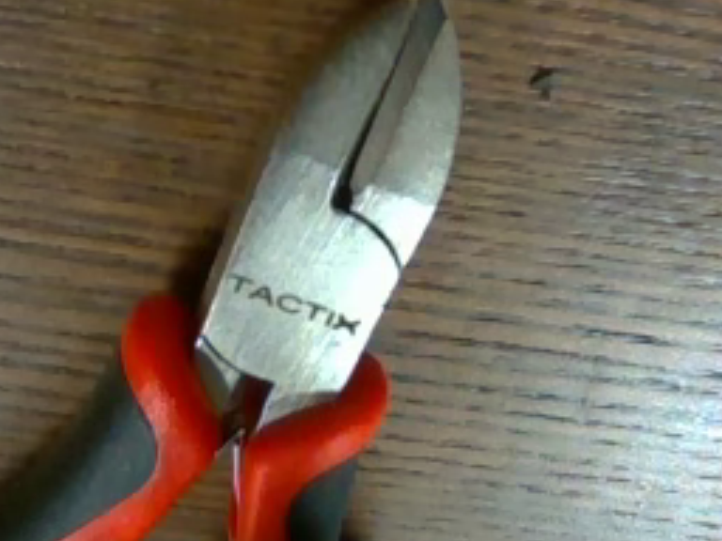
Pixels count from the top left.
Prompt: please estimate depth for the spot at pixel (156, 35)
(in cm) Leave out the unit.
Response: 6.8

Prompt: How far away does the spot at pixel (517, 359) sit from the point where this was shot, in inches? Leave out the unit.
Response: 3.3

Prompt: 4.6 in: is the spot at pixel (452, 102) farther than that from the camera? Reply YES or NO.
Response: NO

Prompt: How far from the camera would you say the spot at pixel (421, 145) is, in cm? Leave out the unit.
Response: 6.9

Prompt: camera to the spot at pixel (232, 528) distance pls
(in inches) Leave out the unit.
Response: 3.3

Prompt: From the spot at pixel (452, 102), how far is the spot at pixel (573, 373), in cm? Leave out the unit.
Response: 3.0

